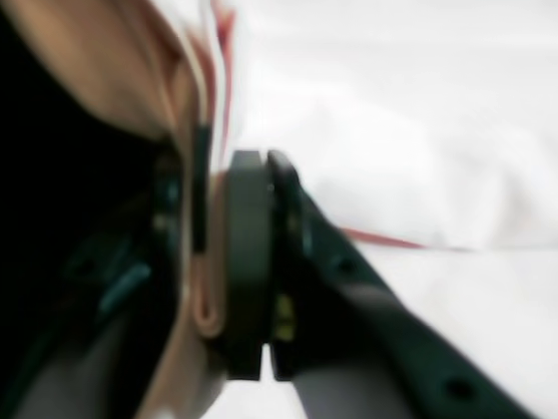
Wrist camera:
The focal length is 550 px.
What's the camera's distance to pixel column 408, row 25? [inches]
7.0 in.

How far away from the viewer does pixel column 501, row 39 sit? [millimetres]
Approximately 186 mm.

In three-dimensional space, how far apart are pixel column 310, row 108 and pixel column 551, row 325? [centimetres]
Approximately 10.0 cm.

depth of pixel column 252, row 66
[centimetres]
Maybe 16.3 cm.

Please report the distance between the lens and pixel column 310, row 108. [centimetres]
About 16.7 cm from the camera.

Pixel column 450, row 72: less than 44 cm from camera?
yes

